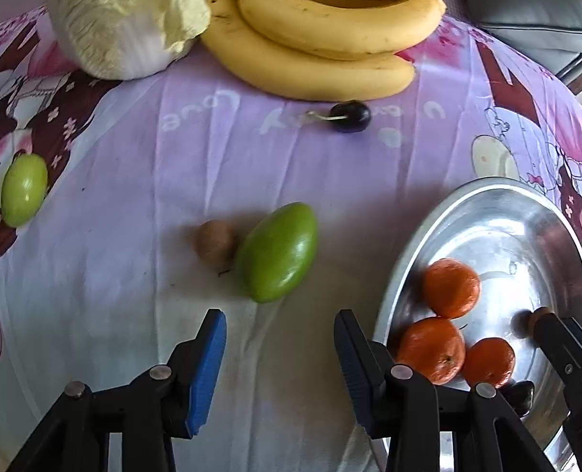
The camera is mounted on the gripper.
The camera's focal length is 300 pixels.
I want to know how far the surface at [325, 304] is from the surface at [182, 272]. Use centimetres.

8.2

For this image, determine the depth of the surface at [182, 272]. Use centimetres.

15.7

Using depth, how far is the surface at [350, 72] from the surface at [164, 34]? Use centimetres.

12.2

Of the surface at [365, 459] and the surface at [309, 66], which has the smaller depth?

surface at [365, 459]

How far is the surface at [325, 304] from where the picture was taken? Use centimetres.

15.9

